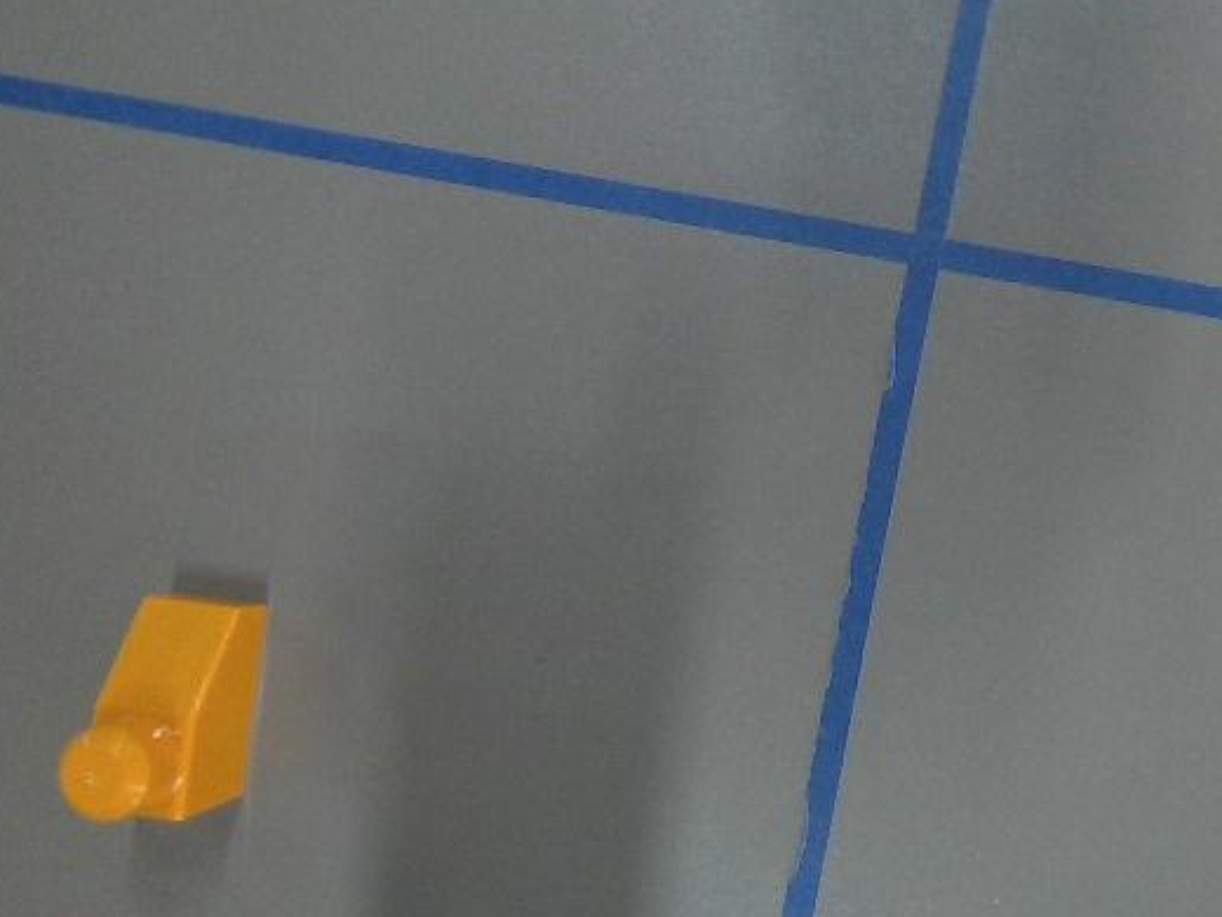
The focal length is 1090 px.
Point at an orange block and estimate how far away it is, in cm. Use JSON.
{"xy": [163, 753], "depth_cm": 31.6}
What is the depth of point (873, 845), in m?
0.354
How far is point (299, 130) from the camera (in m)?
0.361
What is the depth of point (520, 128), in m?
0.359
